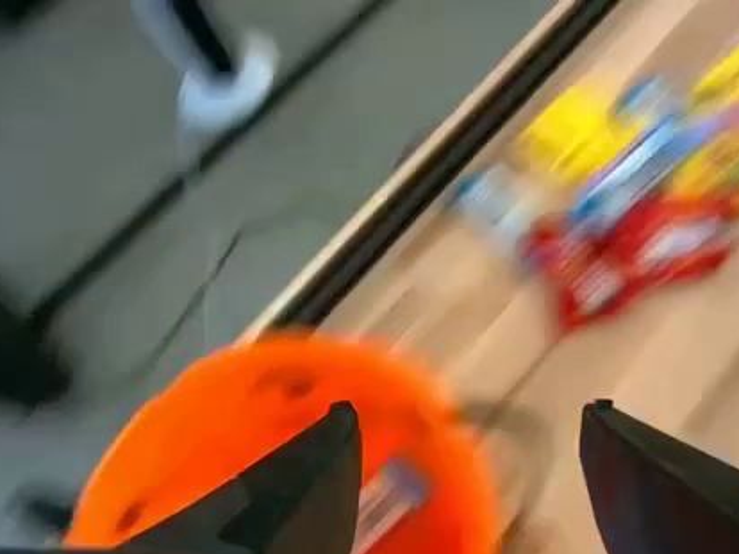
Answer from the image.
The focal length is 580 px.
**Would a 40cm advance of the TCP along its approach vector fall short of the orange bucket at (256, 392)?**
nope

**Tell me which way, left or right, the TCP should go for the orange bucket.**
left

